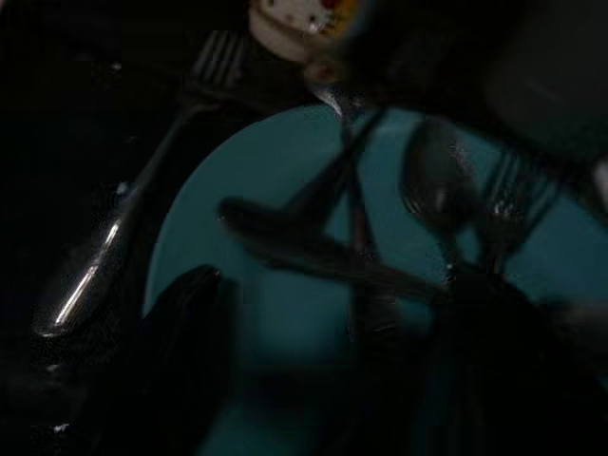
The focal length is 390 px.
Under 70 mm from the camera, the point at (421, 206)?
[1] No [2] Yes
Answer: 1
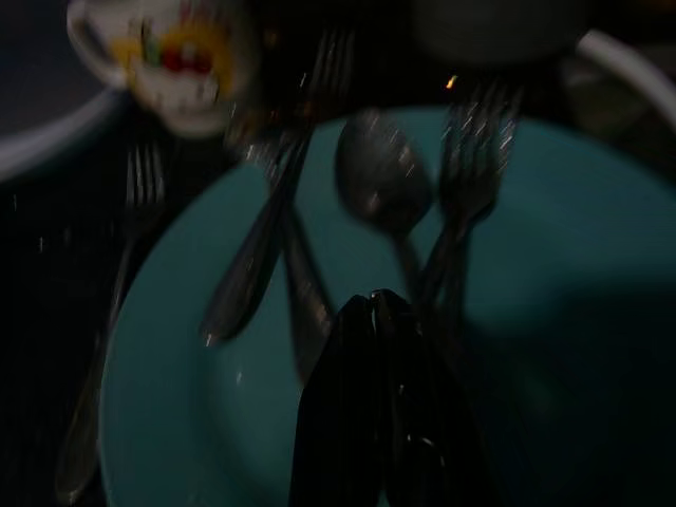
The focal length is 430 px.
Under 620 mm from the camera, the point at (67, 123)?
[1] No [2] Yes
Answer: 2
